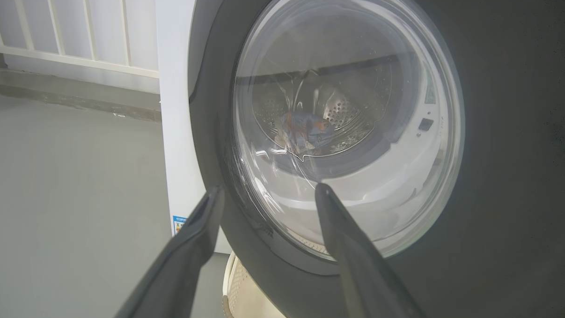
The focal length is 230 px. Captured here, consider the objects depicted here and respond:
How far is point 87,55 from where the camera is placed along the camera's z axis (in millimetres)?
963

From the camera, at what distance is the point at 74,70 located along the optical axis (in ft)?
3.415

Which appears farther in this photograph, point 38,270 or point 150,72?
point 150,72

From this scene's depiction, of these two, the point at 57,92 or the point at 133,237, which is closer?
the point at 133,237

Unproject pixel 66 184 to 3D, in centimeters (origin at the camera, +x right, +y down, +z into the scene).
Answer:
(-70.4, 8.4, 70.1)

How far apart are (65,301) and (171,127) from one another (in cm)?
42.8

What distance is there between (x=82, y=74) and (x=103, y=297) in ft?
3.656

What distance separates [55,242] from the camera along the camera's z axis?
536 millimetres

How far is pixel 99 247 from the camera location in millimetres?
552

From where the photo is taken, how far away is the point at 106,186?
28.78 inches

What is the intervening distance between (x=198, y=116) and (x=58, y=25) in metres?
1.124

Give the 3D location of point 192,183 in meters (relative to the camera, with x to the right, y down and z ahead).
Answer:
(-0.187, 0.052, 0.469)

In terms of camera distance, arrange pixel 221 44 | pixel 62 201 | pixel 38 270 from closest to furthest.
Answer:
1. pixel 221 44
2. pixel 38 270
3. pixel 62 201

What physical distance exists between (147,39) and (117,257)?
866mm

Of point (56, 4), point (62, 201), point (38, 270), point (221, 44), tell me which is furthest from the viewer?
point (56, 4)

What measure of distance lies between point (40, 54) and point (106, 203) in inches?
35.98

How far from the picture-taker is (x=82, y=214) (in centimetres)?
62.4

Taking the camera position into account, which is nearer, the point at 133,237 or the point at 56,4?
the point at 133,237

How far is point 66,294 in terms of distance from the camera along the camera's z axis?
0.449 meters

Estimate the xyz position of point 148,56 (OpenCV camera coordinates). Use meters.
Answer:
(-0.598, -0.456, 0.965)

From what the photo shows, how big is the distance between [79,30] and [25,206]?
774 millimetres

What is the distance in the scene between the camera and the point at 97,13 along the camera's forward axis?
0.866 meters

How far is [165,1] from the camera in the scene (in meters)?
0.299
